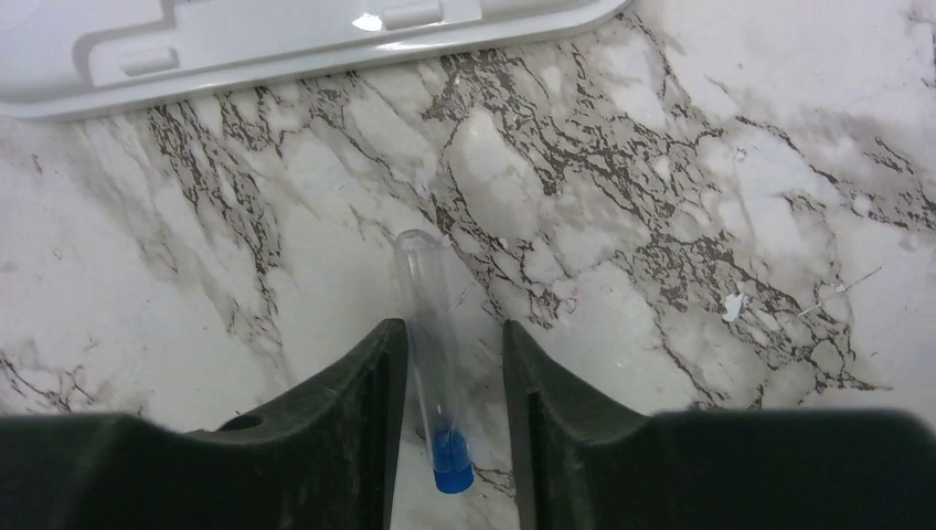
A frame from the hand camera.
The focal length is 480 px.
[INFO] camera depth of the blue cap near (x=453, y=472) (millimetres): 158
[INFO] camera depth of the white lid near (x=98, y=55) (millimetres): 128
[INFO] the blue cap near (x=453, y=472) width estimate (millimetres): 12
